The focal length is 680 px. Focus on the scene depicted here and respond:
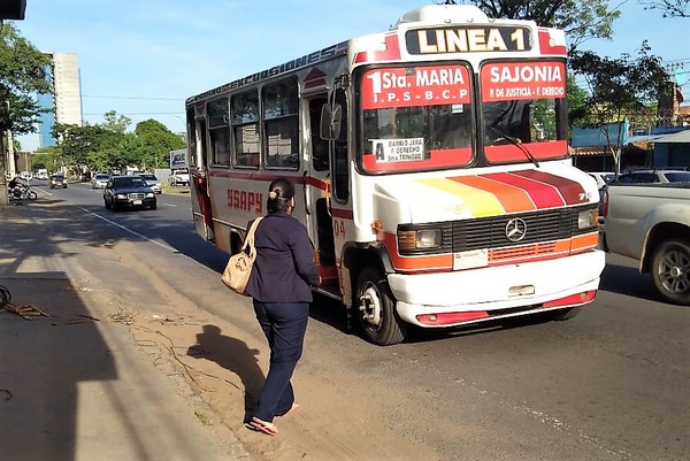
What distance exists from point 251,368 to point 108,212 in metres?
25.8

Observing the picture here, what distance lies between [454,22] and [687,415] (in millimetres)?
4004

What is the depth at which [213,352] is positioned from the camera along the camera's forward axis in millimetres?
6750

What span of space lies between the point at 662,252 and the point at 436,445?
513cm

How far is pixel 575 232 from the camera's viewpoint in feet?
20.8

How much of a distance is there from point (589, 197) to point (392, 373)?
2.54 meters

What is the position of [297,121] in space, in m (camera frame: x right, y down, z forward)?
(-0.55, -1.27, 7.82)

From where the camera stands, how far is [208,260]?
45.1ft

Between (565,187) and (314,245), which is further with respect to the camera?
(314,245)

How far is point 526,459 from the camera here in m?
4.04

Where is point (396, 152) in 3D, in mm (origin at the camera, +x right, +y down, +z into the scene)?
(483, -739, 6383)

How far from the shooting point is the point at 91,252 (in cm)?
1480

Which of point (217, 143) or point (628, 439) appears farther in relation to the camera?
point (217, 143)

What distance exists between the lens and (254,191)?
30.6ft

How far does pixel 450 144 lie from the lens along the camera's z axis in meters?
6.50

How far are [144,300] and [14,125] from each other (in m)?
28.0

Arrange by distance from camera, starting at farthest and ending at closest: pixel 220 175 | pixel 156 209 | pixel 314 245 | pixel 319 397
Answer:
pixel 156 209, pixel 220 175, pixel 314 245, pixel 319 397

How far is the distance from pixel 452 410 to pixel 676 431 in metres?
1.45

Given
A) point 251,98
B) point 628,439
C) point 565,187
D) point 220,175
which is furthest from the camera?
point 220,175

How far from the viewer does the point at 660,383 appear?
523cm

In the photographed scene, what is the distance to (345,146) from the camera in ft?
21.9

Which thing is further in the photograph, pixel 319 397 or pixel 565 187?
pixel 565 187

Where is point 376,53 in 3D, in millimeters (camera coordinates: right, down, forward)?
(293, -1638, 6250)
